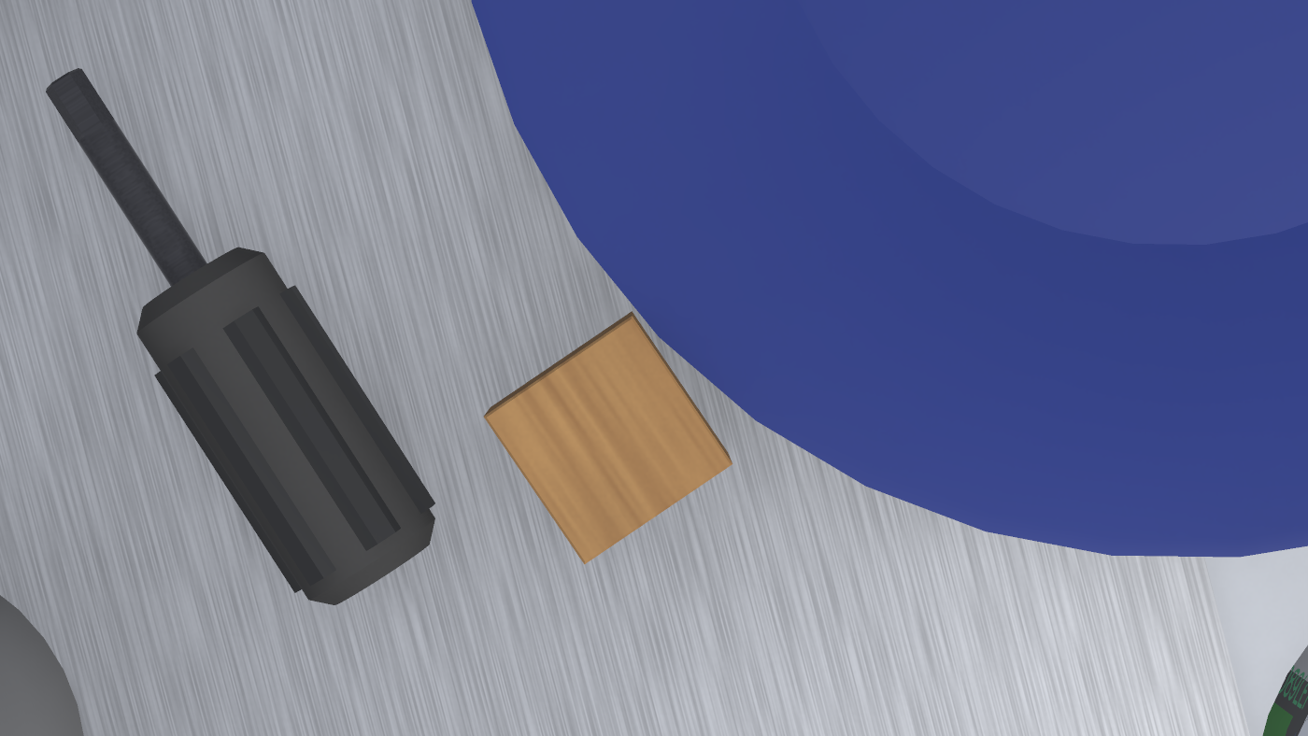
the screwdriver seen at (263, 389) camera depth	21.8 inches.
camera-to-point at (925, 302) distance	22.3 inches.
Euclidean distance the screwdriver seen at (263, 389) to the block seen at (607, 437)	2.2 inches.
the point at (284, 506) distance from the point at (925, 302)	4.2 inches.
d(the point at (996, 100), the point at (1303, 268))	2.2 inches.
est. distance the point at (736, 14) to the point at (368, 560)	4.2 inches.
